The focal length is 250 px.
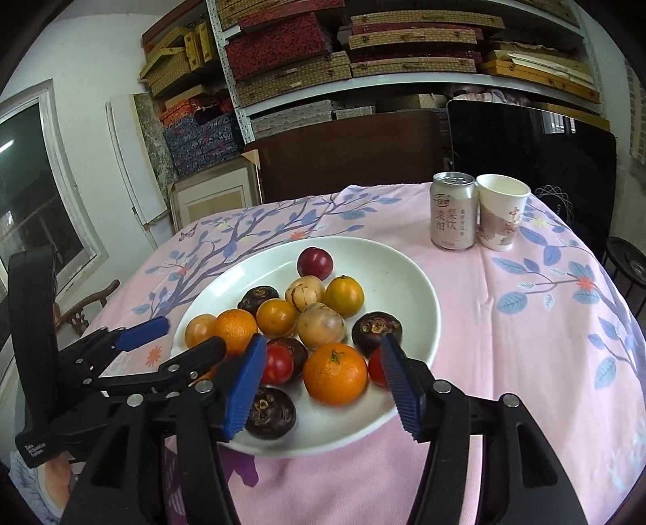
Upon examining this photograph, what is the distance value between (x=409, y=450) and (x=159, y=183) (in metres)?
1.662

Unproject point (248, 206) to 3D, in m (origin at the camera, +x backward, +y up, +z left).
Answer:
(-1.140, 0.337, 0.373)

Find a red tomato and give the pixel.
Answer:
[378,368]

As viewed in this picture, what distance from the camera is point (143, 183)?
43.21 inches

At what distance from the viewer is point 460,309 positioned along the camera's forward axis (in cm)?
21.6

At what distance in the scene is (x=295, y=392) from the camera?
18.2cm

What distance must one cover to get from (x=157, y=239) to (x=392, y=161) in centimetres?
135.6

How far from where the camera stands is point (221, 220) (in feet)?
1.816

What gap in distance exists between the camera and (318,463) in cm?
13.8

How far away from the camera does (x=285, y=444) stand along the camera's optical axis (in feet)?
0.438

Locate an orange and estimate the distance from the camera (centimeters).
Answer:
(335, 374), 15.1 centimeters

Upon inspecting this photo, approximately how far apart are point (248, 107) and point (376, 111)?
1.980 ft

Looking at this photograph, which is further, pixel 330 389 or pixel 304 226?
pixel 304 226

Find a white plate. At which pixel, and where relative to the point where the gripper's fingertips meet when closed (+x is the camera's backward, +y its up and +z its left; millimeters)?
(408, 279), offset (-103, 33, -80)

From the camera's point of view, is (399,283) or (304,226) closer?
(399,283)

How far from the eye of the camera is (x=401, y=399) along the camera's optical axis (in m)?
0.081

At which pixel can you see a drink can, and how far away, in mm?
(452, 210), 258 mm

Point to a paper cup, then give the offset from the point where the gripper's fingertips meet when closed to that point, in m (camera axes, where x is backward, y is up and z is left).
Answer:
(501, 212), offset (-0.100, 0.110, -0.204)

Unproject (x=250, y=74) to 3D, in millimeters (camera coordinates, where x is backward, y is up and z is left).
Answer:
(-770, 862, 316)

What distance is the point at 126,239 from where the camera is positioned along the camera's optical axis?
104.3 cm

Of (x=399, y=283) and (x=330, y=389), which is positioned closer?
(x=330, y=389)

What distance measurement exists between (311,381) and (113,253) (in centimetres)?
139.3
